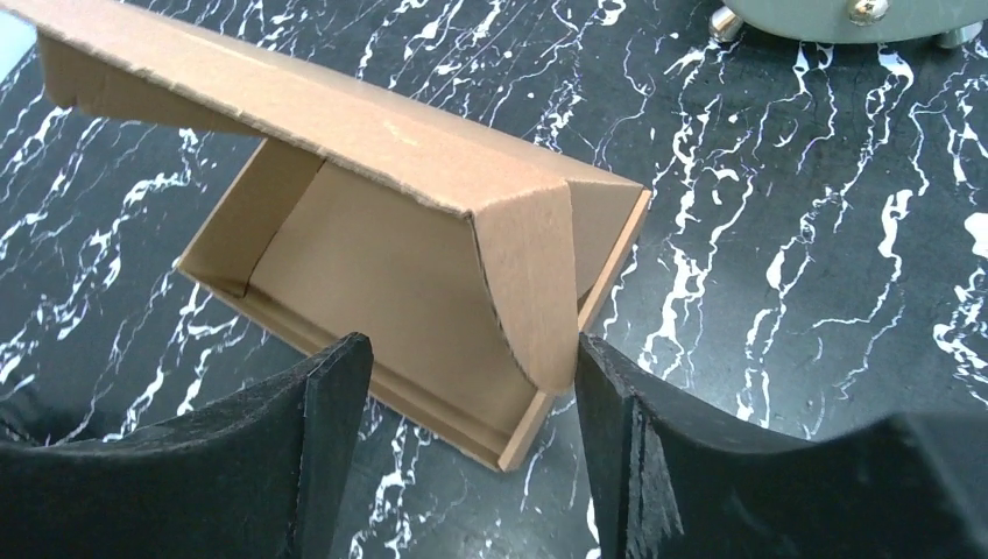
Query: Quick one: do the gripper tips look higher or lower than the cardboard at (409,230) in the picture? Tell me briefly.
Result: In the picture, the gripper tips appear lower than the cardboard at (409,230).
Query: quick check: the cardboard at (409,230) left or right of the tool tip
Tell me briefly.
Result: Easy: left.
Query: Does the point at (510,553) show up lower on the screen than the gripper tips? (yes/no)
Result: Yes.
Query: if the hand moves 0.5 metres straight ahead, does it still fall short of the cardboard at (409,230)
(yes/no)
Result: No.
